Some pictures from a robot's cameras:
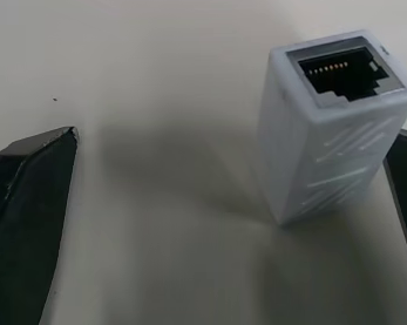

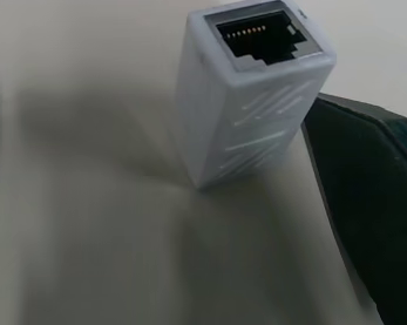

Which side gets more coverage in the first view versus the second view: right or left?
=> left
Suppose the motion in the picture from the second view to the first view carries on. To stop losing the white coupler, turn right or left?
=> right
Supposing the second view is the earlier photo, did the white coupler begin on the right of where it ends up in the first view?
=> no
